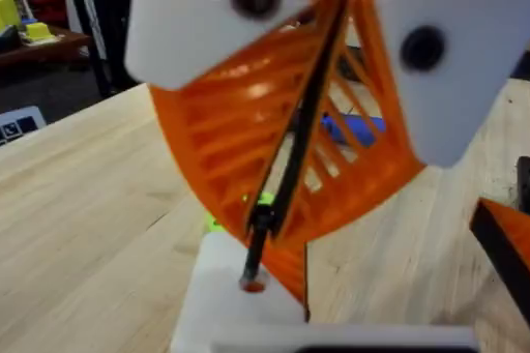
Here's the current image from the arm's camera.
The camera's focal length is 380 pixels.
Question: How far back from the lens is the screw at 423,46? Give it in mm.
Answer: That's 91 mm.

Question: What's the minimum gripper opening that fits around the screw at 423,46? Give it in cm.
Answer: 1.1 cm wide.

